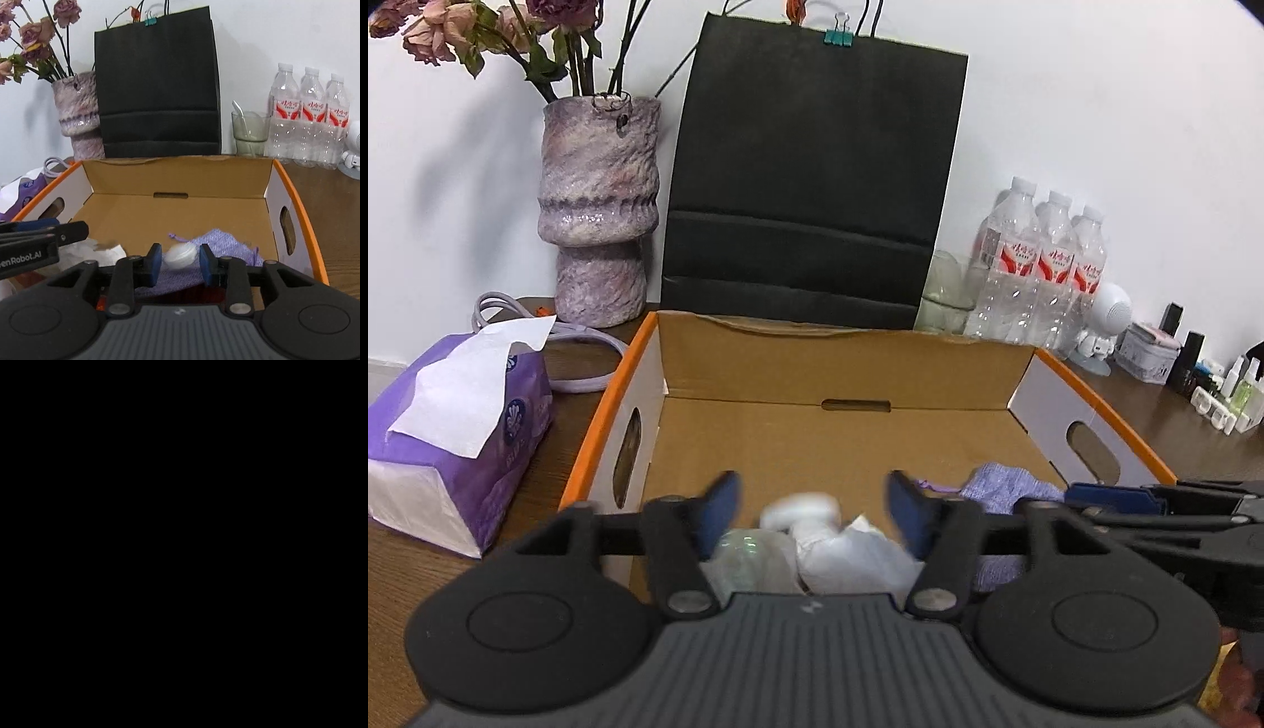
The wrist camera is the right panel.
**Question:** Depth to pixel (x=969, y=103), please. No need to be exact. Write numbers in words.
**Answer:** forty-one centimetres

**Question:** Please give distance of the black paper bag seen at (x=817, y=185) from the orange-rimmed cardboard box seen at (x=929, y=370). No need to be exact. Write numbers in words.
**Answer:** nineteen centimetres

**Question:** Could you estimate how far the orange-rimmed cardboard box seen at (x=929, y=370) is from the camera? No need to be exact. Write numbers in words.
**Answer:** thirty-four centimetres

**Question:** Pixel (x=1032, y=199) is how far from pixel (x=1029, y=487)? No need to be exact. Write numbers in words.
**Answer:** thirty-seven centimetres

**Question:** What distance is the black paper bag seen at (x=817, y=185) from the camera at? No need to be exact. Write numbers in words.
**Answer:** thirty-six centimetres

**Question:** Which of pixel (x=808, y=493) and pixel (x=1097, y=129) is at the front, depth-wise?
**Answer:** pixel (x=808, y=493)

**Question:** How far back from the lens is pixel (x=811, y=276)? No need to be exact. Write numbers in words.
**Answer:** thirty-nine centimetres

